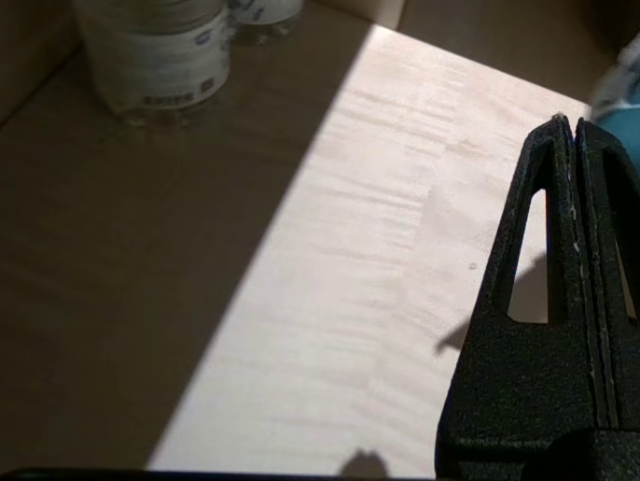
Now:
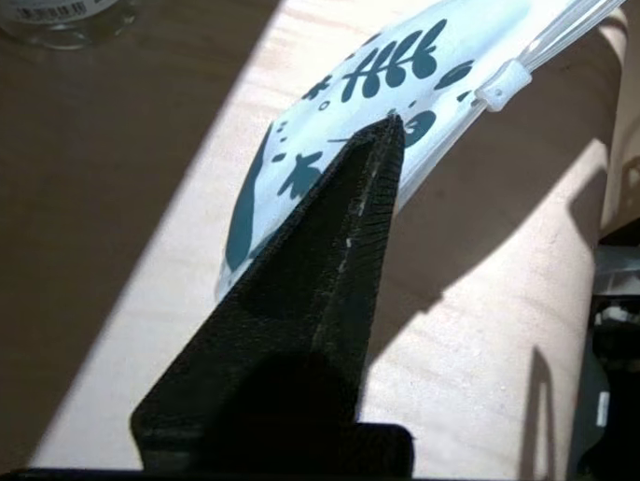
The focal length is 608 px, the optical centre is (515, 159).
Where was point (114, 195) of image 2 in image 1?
[202, 258]
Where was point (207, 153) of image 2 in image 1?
[279, 225]
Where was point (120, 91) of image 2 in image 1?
[205, 170]
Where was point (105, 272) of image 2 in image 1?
[197, 324]
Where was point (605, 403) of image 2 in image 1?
out of view
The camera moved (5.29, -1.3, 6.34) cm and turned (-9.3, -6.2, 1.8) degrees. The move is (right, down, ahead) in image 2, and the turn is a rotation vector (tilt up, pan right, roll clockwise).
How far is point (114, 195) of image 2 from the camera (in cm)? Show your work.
In image 1: (202, 258)
Lens distortion: small
Corrected for the turn = (202, 258) rotated by (9.3, 6.2, -1.8) degrees = (286, 164)
Shift in x = 286 − 114 = 172 px
Pixels from centre = 286 − 515 = -229 px
Depth = (focal length × move right − pixels from centre × move ahead) ÷ shift = (608 × 5.29 − (-229) × 6.34) ÷ 172 = (3216.32 − (-1451.86)) ÷ 172 = 4668.18 ÷ 172 = 27.1 cm
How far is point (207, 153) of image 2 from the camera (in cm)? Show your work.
In image 1: (279, 225)
Lens distortion: small
Corrected for the turn = (279, 225) rotated by (9.3, 6.2, -1.8) degrees = (354, 131)
Shift in x = 354 − 207 = 147 px
Pixels from centre = 354 − 515 = -161 px
Depth = (focal length × move right − pixels from centre × move ahead) ÷ shift = (608 × 5.29 − (-161) × 6.34) ÷ 147 = (3216.32 − (-1020.74)) ÷ 147 = 4237.06 ÷ 147 = 28.8 cm
